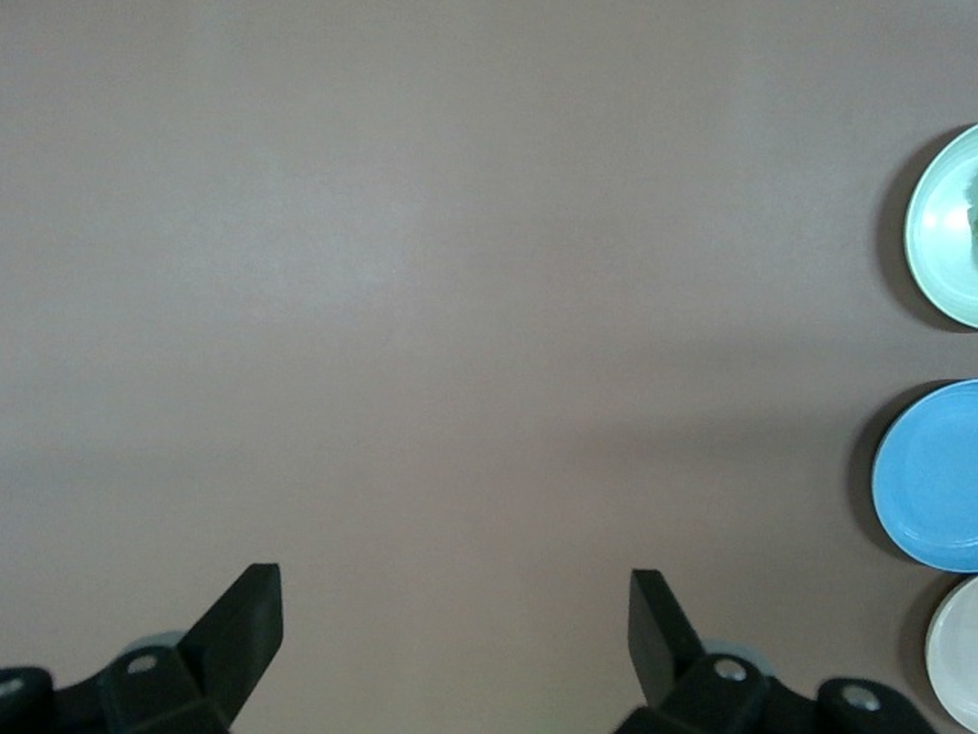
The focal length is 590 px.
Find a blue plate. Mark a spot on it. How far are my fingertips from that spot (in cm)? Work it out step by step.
Where the fingertips would meet: at (456, 597), depth ≈ 16.4 cm
Blue plate: at (925, 470), depth ≈ 58.1 cm
Forward = object depth - fingertip depth = 58.1 - 16.4 = 41.7 cm
Right of the fingertips ≈ 43.7 cm
Down from the fingertips ≈ 3.3 cm
Straight-line distance = sqrt(forward^2 + right^2 + down^2) = sqrt(41.7^2 + 43.7^2 + 3.3^2) = 60.5 cm
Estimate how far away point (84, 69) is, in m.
0.569
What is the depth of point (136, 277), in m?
0.590
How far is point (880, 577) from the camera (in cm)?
60.9
